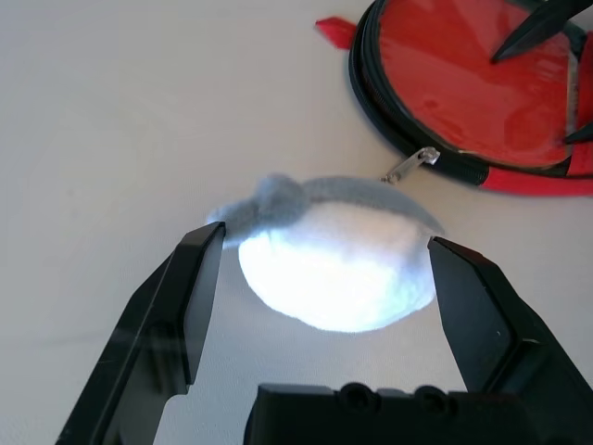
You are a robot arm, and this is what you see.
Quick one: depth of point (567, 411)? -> The camera is 6.9 centimeters from point (567, 411).
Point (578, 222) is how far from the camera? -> About 23.3 centimeters from the camera.
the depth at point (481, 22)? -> About 26.7 centimeters.
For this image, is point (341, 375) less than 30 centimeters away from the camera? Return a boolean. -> True
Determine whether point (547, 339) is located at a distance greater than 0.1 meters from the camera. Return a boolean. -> False
